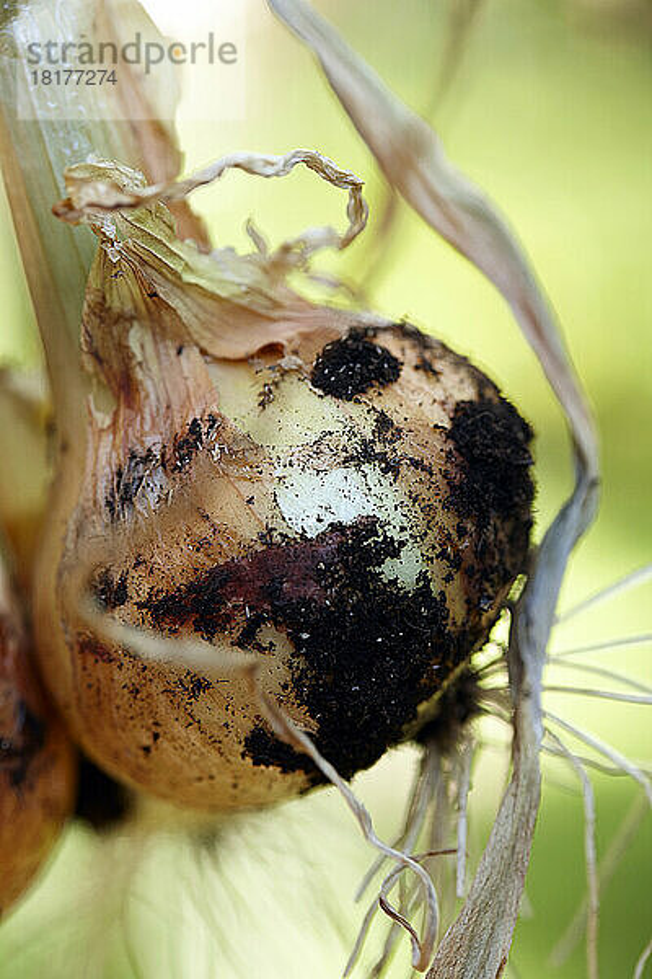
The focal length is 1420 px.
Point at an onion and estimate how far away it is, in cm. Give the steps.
Location: (266, 516)
Edge pixels: (124, 168), (310, 785)
Size in the image = √((310 − 124)² + (785 − 168)²) = 644 px
Real size ≈ 9.0 cm
Distance = focal length × real size / size in the image = 1420 × 9.0 / 644 = 19.8 cm
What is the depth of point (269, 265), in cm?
21.1
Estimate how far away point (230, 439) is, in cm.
19.4
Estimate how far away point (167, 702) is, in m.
0.200
